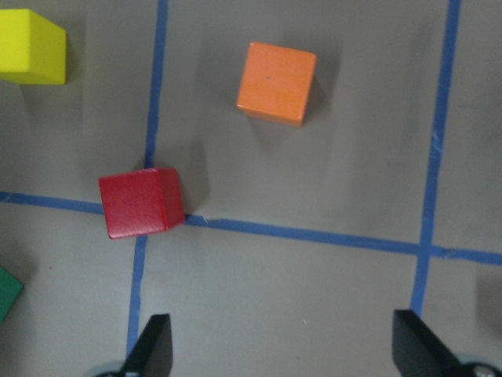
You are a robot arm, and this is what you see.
Q1. To tow the red block at pixel (142, 199) farther from the green block at pixel (11, 287), which way should the robot drag it, right or left?
A1. right

Q2. Pushing it away from the image centre, which direction does the red block at pixel (142, 199) go: left or right?
A2. left

Q3. Suppose the gripper picks items starting from the bottom of the frame and working up. Which of the green block at pixel (11, 287) or the yellow block at pixel (32, 41) does it pick first?
A3. the green block

Q4. If someone viewed this photo upside down, would the green block at pixel (11, 287) look higher than the yellow block at pixel (32, 41) to them?
A4. yes

Q5. Laying a cloth over one half of the frame, left or right, which half leaves the yellow block at pixel (32, 41) covered?
A5. left

